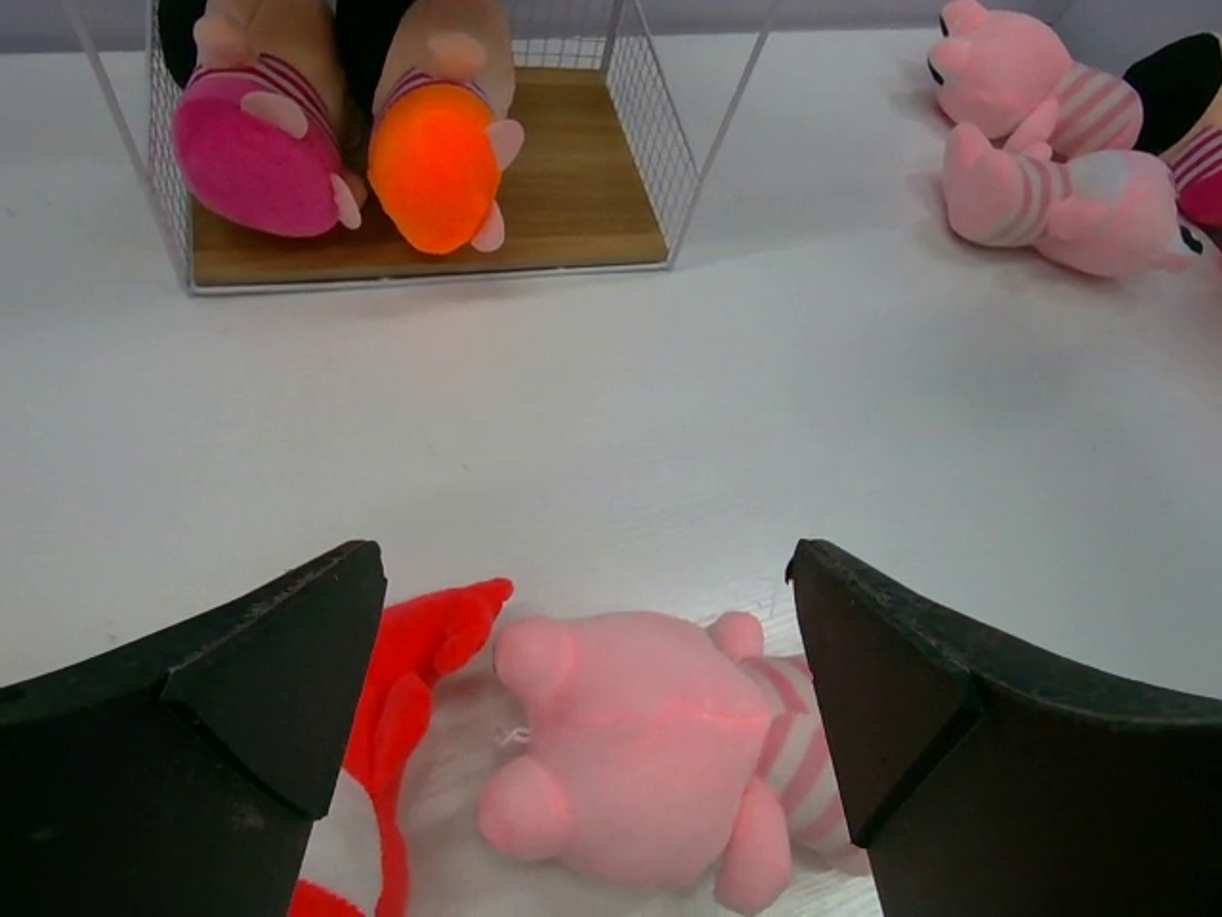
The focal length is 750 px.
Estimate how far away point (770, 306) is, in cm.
51.7
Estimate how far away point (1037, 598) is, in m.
0.453
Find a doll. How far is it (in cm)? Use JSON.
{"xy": [260, 115], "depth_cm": 35.1}
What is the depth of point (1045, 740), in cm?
6.3
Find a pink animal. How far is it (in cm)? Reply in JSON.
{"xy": [1100, 214], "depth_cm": 53.5}
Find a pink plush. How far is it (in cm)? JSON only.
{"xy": [1007, 77], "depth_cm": 61.3}
